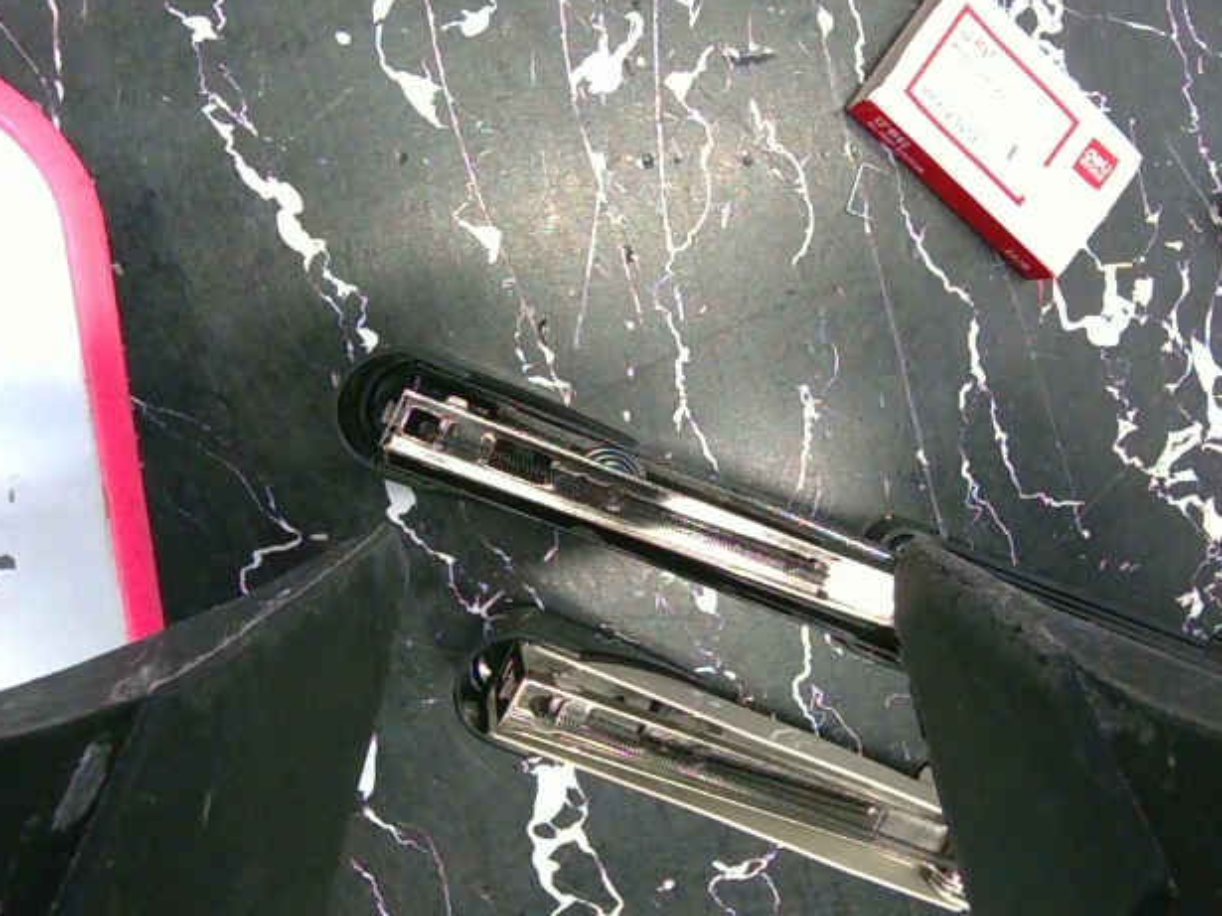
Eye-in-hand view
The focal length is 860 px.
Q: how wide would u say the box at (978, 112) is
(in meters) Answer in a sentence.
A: In reality, the box at (978, 112) is 0.04 m wide.
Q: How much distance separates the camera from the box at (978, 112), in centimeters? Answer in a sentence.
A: Measured from the camera, the box at (978, 112) is 21 cm away.
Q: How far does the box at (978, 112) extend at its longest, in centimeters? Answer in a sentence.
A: The object referred to as the box at (978, 112) is roughly 7 cm long.
